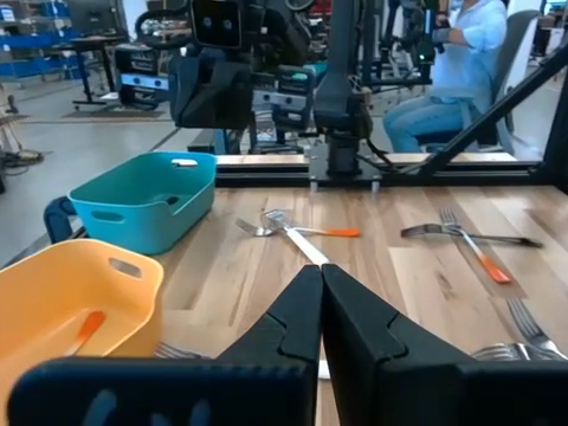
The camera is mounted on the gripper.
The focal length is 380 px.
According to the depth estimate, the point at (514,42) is 174 centimeters from the camera.
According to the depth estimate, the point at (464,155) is 76 centimeters from the camera.
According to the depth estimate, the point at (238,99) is 34 centimeters from the camera.
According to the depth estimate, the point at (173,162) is 65 centimeters from the camera.
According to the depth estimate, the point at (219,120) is 32 centimeters from the camera.
